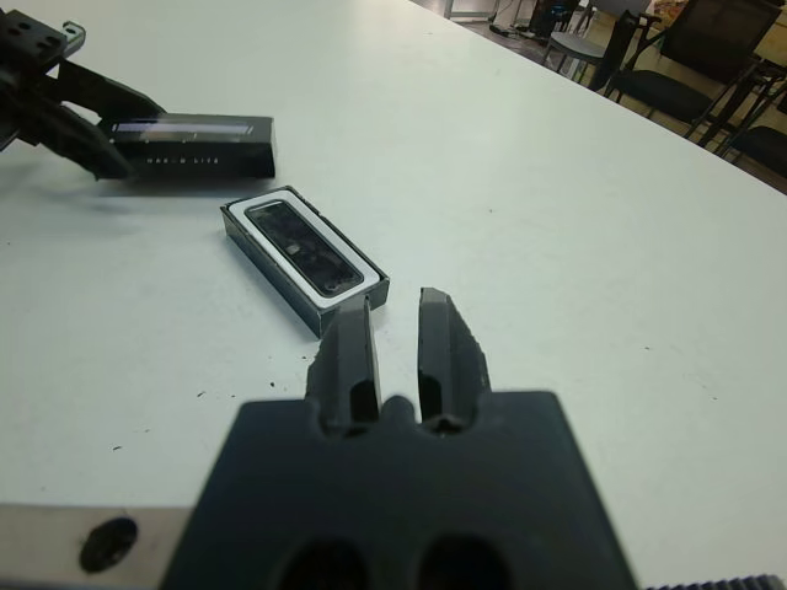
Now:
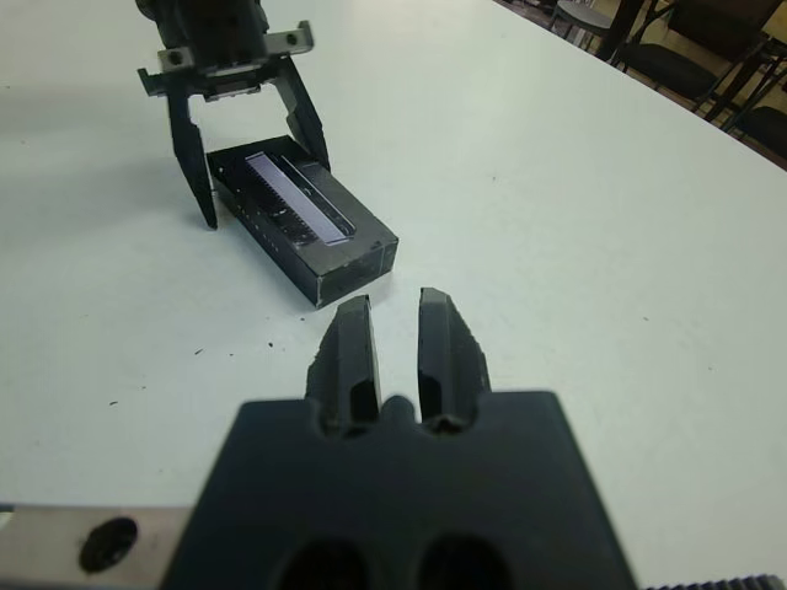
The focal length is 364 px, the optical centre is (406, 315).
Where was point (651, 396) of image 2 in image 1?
[655, 429]
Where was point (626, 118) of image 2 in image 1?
[620, 148]
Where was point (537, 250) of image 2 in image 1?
[536, 281]
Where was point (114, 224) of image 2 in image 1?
[123, 267]
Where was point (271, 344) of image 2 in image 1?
[272, 384]
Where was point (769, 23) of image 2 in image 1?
[760, 46]
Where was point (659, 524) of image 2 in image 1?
[668, 564]
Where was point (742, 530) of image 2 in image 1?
[752, 567]
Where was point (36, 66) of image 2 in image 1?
hidden
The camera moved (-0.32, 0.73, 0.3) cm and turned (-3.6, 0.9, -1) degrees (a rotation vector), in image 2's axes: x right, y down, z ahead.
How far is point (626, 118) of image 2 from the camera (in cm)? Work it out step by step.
Same point in image 1: (620, 148)
Lens distortion: small
Corrected for the turn = (620, 148) rotated by (3.6, -0.9, 1) degrees = (622, 125)
Shift in y = 125 - 118 = 7 px, too small to triangulate
Estimated depth ≈ 43.4 cm
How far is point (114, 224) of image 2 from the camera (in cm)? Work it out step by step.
Same point in image 1: (123, 267)
Lens distortion: small
Corrected for the turn = (123, 267) rotated by (3.6, -0.9, 1) degrees = (112, 238)
Shift in y = 238 - 224 = 14 px
Pixels from centre = 238 - 315 = -77 px
Depth = (focal length × move down - pixels from centre × move ahead) / shift = (364 × 0.73 - (-77) × 0.3) / 14 = (265.72 - (-23.1)) / 14 = 288.82 / 14 = 20.6 cm
